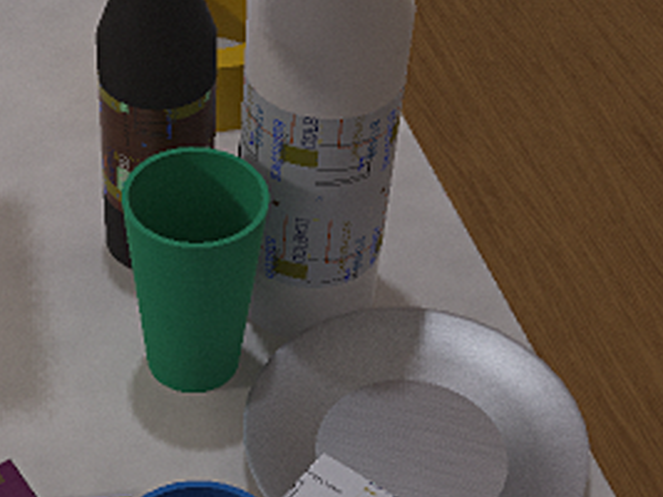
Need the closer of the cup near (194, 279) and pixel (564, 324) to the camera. The cup near (194, 279).
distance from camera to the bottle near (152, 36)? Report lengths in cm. About 71.1 cm.
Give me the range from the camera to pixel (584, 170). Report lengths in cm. About 215.2 cm.
